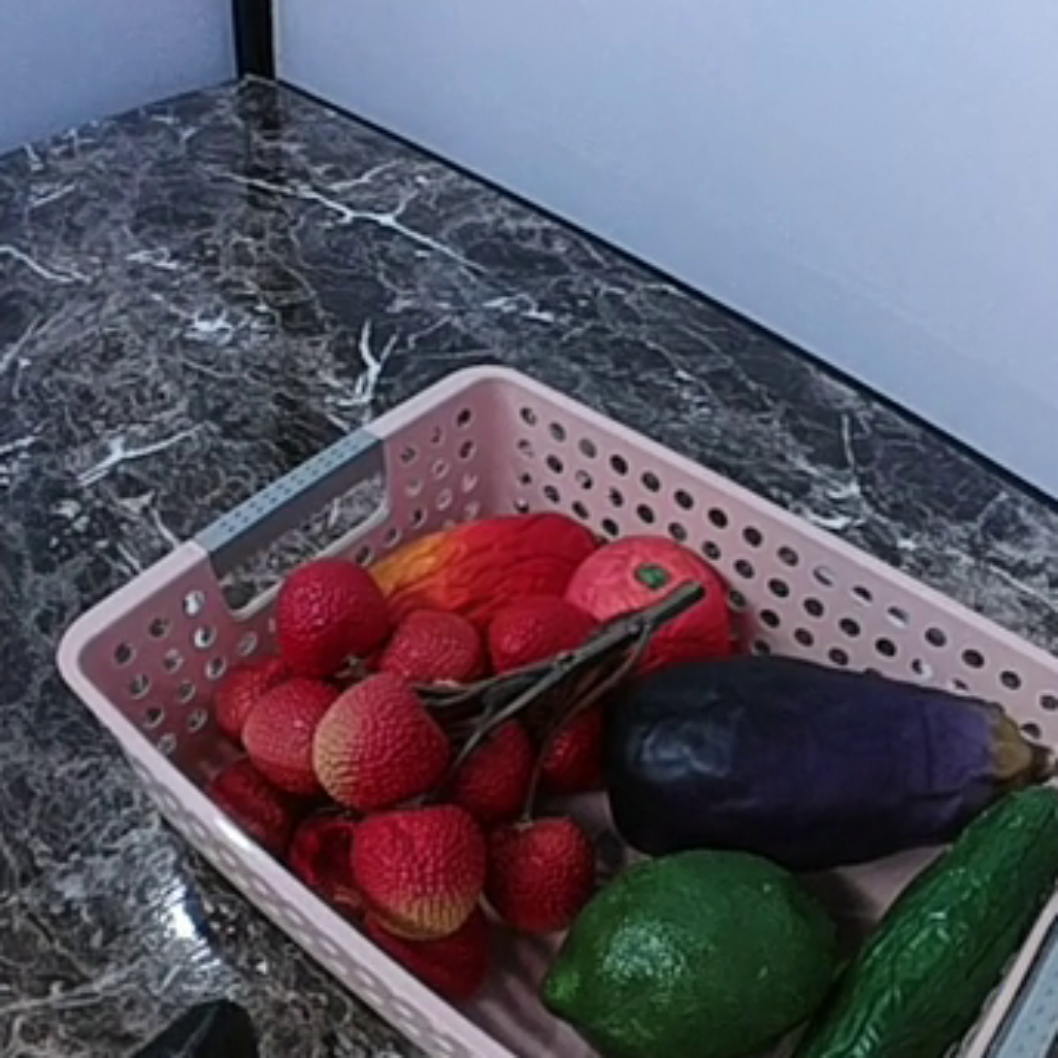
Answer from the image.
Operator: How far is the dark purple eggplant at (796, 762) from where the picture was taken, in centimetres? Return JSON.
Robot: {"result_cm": 30.8}
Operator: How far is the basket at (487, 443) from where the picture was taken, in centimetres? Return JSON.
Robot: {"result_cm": 42.4}
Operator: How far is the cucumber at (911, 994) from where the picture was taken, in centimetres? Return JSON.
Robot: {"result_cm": 27.5}
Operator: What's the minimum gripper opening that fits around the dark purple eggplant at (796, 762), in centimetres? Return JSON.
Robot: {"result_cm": 6.1}
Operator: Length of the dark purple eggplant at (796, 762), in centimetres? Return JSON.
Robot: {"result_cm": 12.7}
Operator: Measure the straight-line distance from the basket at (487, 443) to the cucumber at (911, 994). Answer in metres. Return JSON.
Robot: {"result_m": 0.265}
